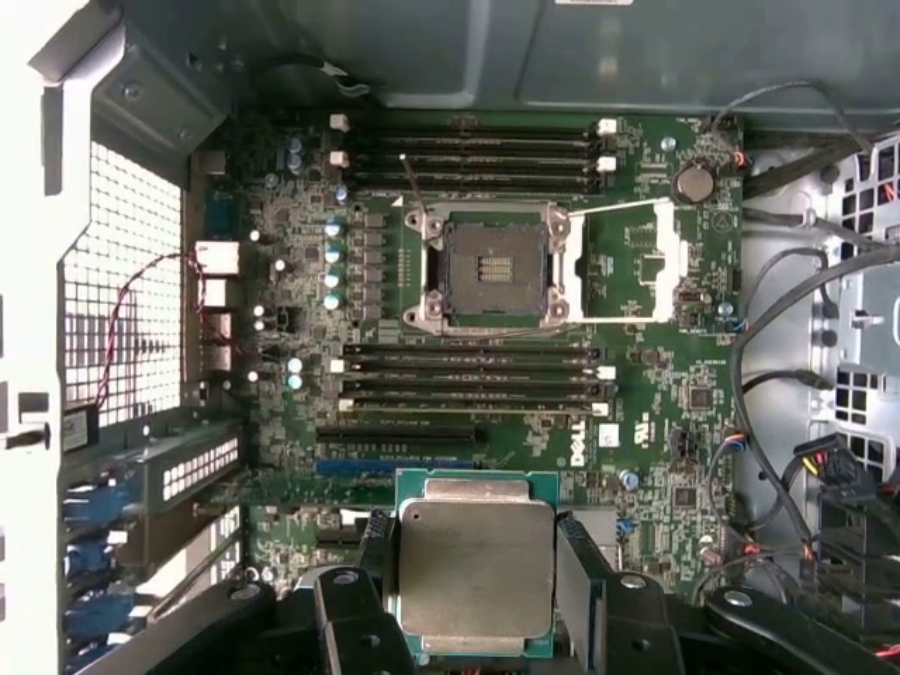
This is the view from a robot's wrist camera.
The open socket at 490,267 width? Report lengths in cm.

7.2 cm.

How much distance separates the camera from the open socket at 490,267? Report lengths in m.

0.321 m.

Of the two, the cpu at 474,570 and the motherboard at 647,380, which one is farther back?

The motherboard.

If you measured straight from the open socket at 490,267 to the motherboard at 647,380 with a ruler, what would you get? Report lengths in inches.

4.4 in.

